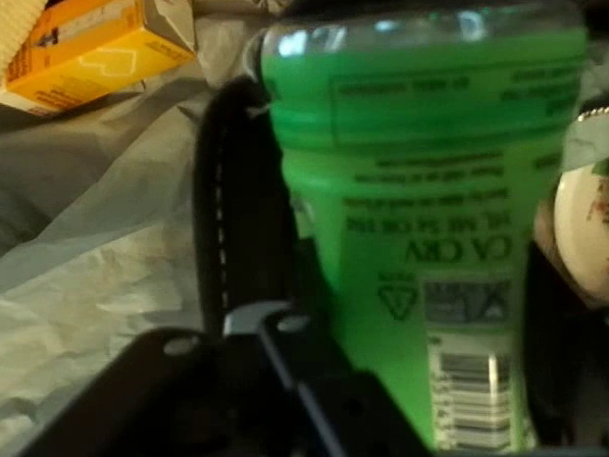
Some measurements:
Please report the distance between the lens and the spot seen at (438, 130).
0.127 meters
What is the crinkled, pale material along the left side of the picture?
It looks like a plastic bag.
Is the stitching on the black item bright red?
No, the stitching is whitish.
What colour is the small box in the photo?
The small box is yellow-orange with some white on it.
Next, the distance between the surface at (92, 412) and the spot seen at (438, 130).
0.071 meters
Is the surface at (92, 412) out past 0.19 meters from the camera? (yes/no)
no
